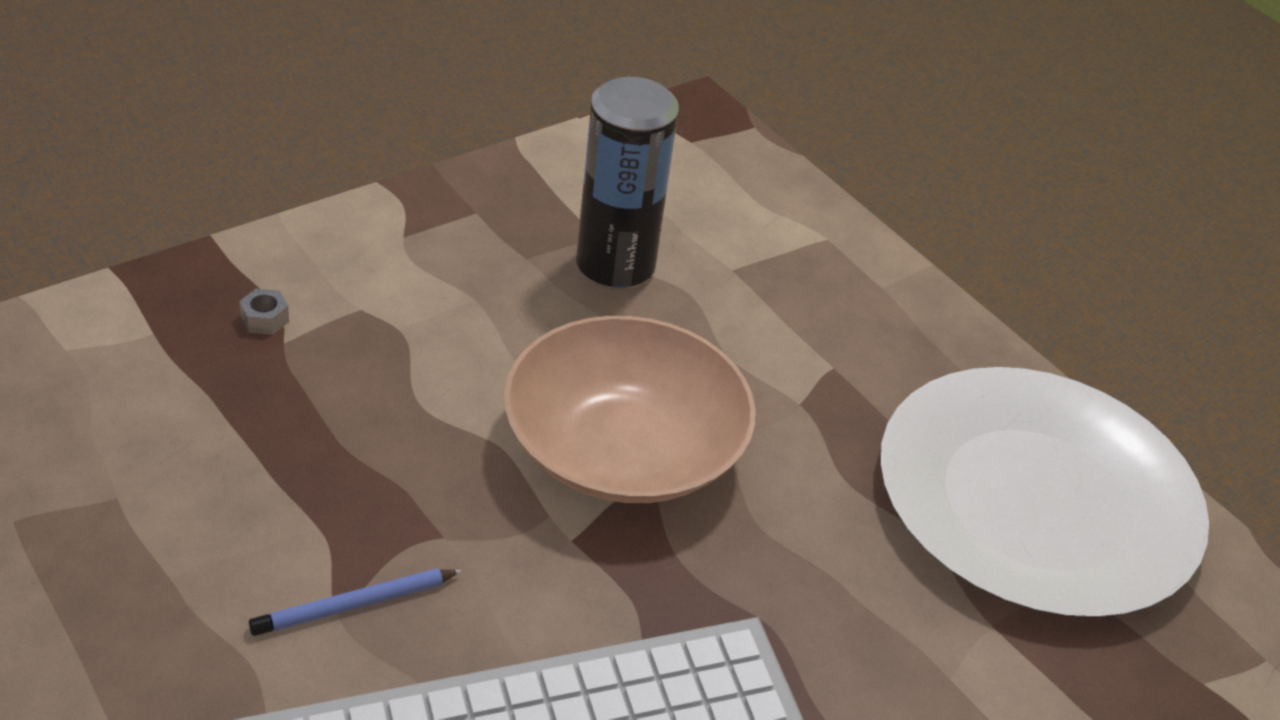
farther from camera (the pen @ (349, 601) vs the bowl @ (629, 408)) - The bowl
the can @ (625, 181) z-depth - 932 millimetres
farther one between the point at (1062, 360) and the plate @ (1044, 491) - The point at (1062, 360)
